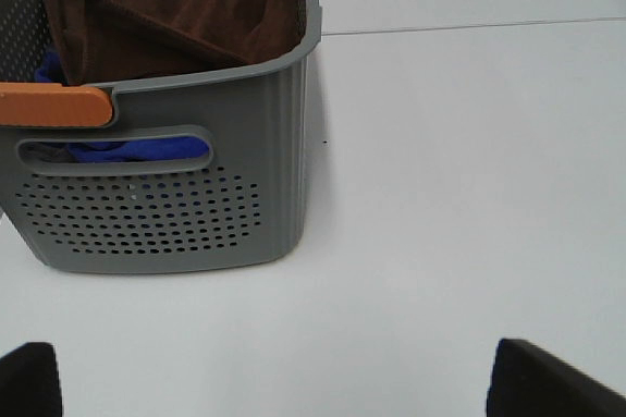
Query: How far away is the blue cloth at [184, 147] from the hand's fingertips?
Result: About 262 millimeters.
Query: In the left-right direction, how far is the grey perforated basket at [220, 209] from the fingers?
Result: 37 millimeters left, more or less.
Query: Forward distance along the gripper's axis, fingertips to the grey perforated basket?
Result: Roughly 276 millimeters ahead of the tips.
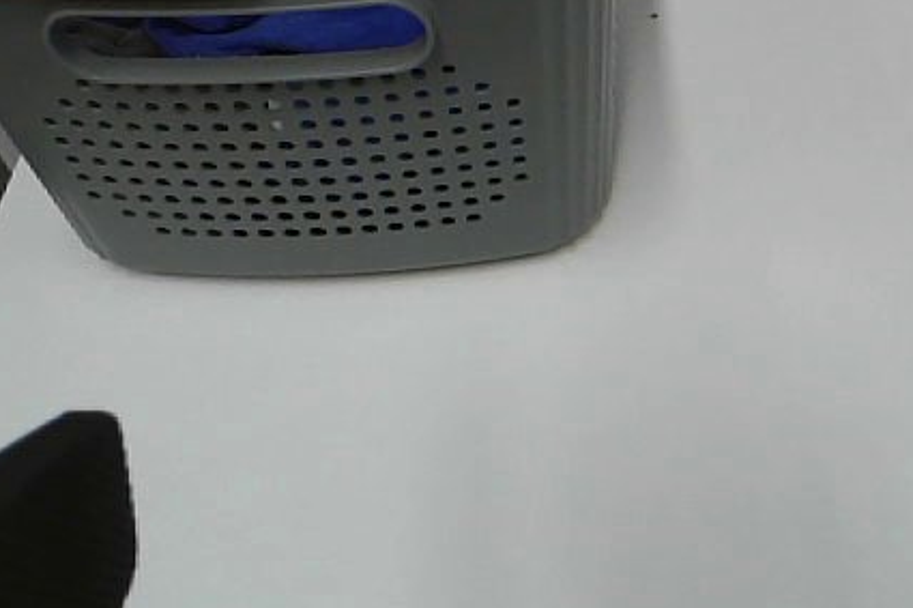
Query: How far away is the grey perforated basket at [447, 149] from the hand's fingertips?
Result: About 283 millimeters.
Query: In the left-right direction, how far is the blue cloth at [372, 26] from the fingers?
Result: 59 millimeters left, more or less.
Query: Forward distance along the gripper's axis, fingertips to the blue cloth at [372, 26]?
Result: Roughly 257 millimeters ahead of the tips.
